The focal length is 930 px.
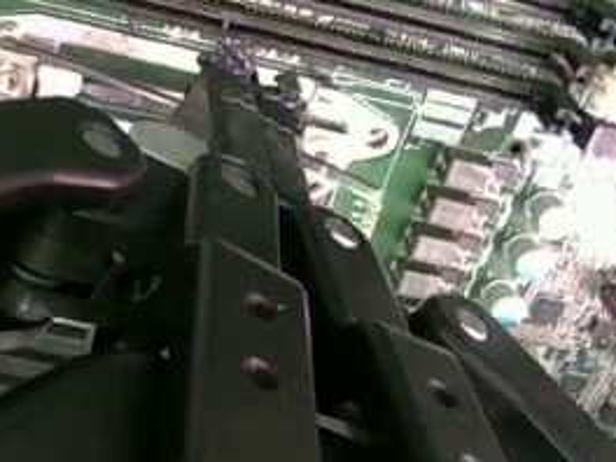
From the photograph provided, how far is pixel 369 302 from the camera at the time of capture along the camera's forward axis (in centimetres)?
11.3

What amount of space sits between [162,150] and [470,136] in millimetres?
106

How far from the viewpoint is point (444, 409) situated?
93mm

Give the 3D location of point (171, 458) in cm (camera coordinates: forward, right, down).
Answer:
(7.2, -1.1, 1.8)

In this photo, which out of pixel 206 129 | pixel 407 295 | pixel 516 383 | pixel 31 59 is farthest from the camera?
pixel 407 295

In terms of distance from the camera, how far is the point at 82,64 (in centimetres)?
19.3

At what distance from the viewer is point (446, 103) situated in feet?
0.693

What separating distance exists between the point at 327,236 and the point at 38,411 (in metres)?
0.055

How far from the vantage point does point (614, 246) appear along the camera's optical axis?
9.31 inches

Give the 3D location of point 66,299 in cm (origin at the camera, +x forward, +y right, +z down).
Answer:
(10.6, -2.8, 0.8)

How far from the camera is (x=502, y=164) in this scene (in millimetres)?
221

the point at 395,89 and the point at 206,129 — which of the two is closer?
the point at 206,129

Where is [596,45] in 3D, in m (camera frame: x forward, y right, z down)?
(0.192, 0.056, -0.037)

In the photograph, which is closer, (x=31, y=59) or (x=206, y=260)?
(x=206, y=260)

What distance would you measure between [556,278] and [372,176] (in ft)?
0.184

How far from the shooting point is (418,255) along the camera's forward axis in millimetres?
225

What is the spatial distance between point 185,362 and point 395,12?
0.129 metres

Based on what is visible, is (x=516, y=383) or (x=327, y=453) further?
(x=516, y=383)

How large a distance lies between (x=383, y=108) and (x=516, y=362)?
3.83 inches

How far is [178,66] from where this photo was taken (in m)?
0.197

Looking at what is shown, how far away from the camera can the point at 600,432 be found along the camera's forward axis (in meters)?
0.117

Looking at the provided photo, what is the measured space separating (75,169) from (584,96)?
0.434ft

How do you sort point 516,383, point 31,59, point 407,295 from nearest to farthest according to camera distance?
1. point 516,383
2. point 31,59
3. point 407,295
